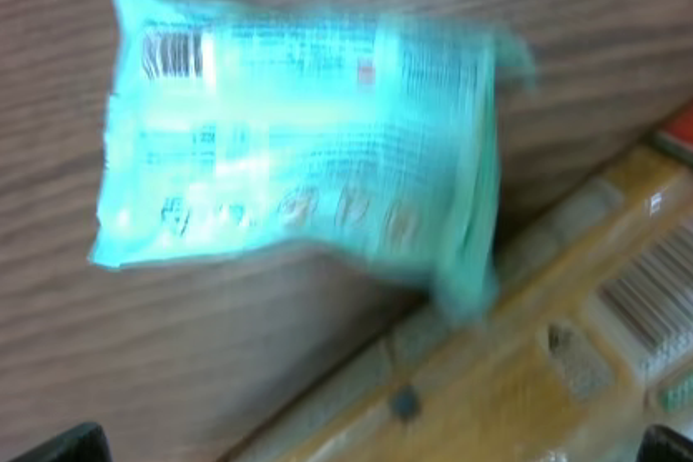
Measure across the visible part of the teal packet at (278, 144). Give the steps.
True size ~ 11.4 cm
Edges: (107, 120), (497, 176)
Size in pixels = sqrt((497 - 107)**2 + (176 - 120)**2) = 394 px
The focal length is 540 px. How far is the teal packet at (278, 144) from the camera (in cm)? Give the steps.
Depth = focal length * true size / size in pixels = 540 * 11.4 / 394 = 15.6 cm
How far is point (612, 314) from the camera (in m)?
0.13
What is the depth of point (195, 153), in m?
0.15
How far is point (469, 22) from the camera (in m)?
0.17
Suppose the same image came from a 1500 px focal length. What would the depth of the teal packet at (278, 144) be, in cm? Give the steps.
Depth = focal length * true size / size in pixels = 1500 * 11.4 / 394 = 43.4 cm
